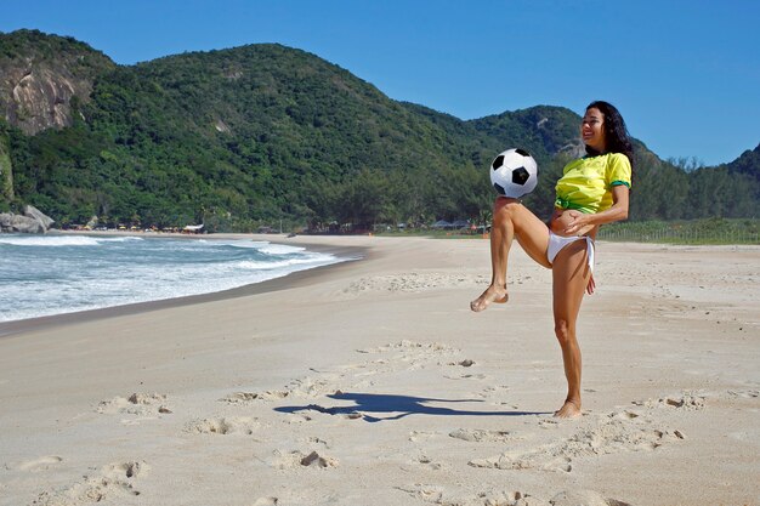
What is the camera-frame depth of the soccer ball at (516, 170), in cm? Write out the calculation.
Edge pixels: (513, 148), (513, 198)
True size across the line of sight ~ 29.3 cm
Size in the image = 198 - 148 = 50 px
Focal length ~ 750 px
Distance from the camera = focal length * true size / size in the image = 750 * 29.3 / 50 = 439.5 cm
